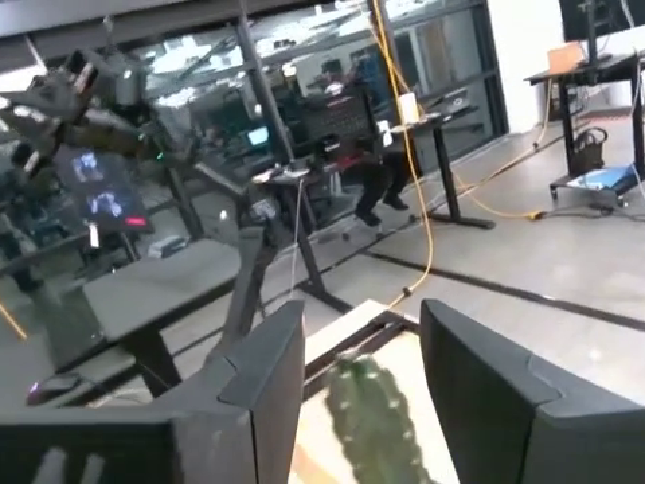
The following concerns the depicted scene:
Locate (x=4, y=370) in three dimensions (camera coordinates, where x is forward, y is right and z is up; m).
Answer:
(1.295, -0.949, -0.384)

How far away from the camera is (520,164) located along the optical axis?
4.494 metres

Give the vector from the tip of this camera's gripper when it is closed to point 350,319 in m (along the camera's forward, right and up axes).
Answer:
(0.977, 0.058, -0.174)

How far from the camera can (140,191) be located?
1.179m

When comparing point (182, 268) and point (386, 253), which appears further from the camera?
point (386, 253)

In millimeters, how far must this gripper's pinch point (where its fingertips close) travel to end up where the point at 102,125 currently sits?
599

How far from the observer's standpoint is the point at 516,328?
2.178 meters

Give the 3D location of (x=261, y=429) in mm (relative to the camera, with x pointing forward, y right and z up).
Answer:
(62, -9, -27)

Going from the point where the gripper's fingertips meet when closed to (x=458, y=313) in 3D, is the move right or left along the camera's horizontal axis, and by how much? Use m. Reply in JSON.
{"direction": "right", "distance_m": 0.018}

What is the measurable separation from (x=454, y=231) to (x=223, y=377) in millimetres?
3625

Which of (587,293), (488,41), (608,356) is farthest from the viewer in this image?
(488,41)

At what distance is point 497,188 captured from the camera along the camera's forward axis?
4.047 meters

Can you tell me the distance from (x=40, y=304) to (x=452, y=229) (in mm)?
3322

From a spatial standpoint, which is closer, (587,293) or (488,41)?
(587,293)

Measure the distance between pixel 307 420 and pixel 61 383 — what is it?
66.9 cm

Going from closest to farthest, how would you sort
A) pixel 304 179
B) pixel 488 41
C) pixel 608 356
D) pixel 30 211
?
pixel 608 356, pixel 304 179, pixel 30 211, pixel 488 41

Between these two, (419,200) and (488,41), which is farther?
(488,41)

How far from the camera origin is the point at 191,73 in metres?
3.685

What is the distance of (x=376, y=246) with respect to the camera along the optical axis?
3.784m

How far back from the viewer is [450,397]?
8.6cm

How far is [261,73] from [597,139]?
9.261 ft

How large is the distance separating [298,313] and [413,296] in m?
2.809

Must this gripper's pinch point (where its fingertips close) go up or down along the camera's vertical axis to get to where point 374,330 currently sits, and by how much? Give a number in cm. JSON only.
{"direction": "down", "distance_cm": 18.2}

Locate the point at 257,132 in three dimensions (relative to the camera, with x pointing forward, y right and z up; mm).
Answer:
(3989, -594, 1002)

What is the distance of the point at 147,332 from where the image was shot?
1.134m

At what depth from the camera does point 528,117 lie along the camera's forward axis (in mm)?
5030

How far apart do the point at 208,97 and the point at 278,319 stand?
4.008m
